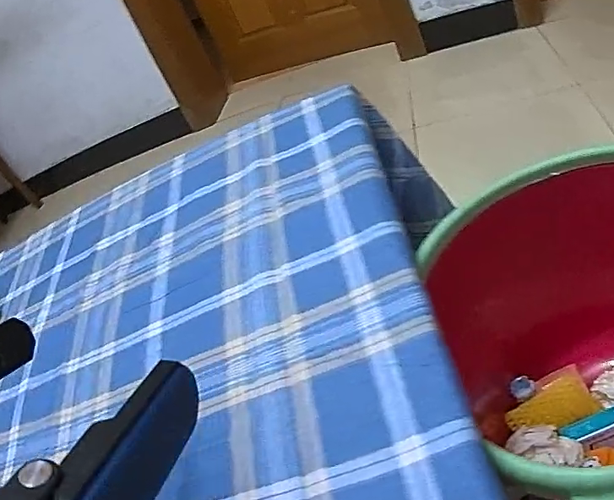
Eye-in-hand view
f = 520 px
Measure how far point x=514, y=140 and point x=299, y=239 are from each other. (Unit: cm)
103 centimetres
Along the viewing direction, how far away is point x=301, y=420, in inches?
10 inches
